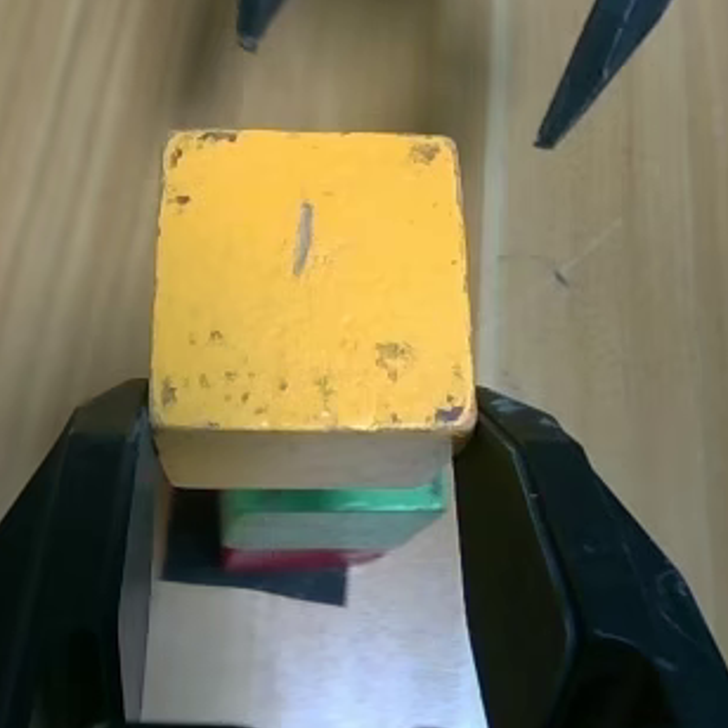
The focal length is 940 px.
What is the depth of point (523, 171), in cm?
29.5
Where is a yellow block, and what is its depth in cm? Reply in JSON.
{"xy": [315, 362], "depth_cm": 10.0}
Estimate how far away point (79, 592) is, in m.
0.082
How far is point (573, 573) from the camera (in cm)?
8.3
